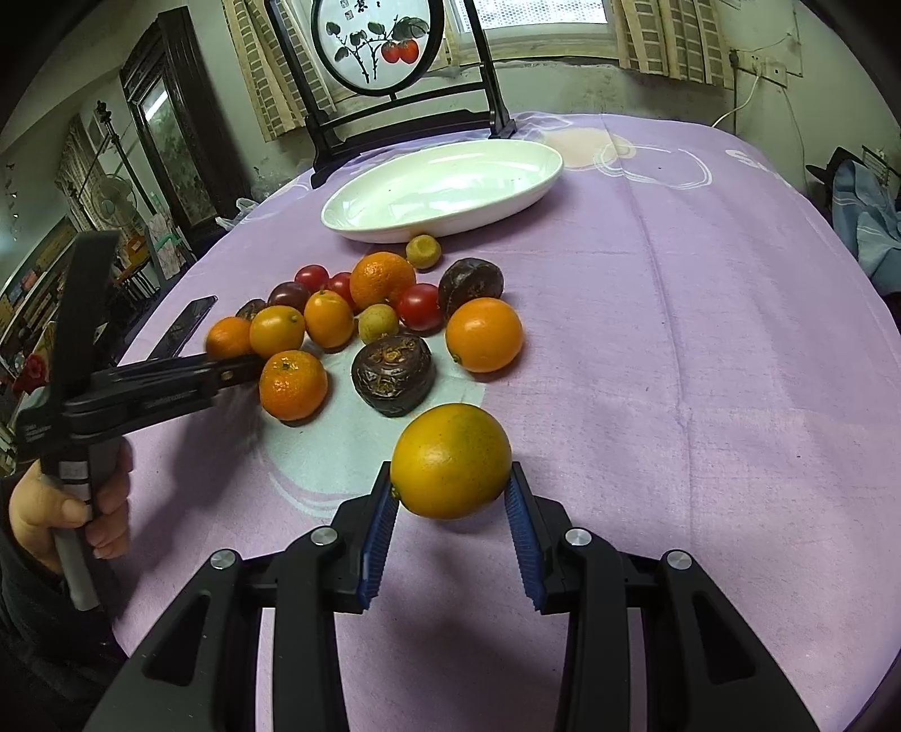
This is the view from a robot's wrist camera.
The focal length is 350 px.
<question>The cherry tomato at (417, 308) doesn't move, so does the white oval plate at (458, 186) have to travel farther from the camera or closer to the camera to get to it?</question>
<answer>closer</answer>
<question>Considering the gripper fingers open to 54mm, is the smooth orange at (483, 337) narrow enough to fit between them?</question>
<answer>Yes</answer>
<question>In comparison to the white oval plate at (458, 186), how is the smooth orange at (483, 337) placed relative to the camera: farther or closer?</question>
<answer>closer</answer>
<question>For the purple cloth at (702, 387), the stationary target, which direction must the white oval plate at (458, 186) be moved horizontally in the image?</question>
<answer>right</answer>
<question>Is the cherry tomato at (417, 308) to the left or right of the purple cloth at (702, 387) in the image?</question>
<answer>left</answer>
